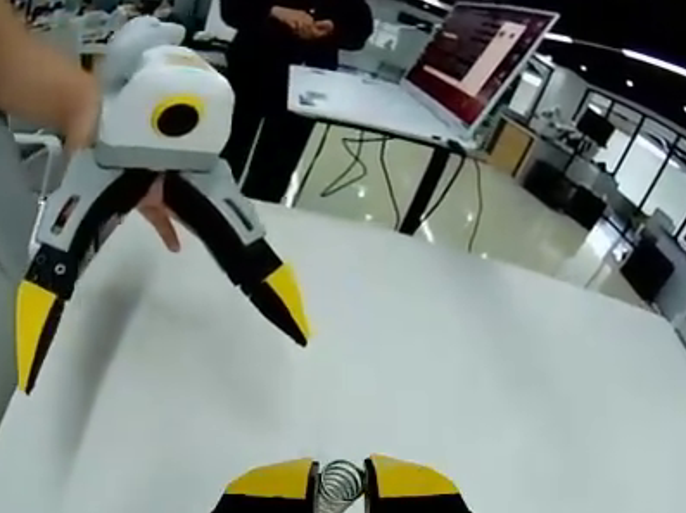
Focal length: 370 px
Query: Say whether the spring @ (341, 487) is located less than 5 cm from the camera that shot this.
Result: no
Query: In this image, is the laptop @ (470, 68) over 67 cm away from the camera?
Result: no
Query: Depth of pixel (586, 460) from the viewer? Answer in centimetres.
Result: 27.6 cm
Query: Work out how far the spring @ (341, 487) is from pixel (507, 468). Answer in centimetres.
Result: 22.7 cm
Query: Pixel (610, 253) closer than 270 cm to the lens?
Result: no
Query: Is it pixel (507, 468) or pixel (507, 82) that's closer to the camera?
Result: pixel (507, 468)
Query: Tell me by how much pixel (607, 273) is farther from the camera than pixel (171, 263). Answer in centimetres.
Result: 295.2 cm
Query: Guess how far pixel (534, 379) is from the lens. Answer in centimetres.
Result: 35.8 cm
